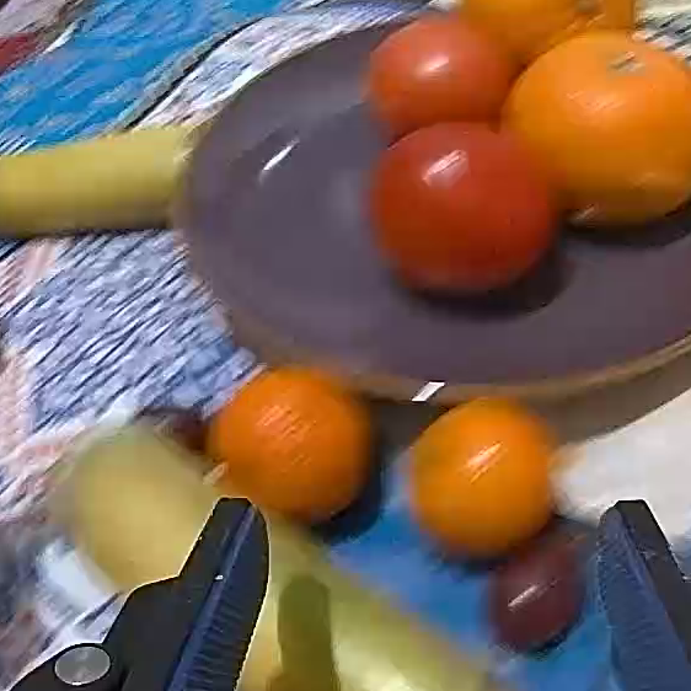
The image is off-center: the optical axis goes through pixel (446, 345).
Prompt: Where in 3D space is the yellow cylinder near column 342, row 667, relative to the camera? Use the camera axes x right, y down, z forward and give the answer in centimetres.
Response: (-1.5, 5.9, 12.7)

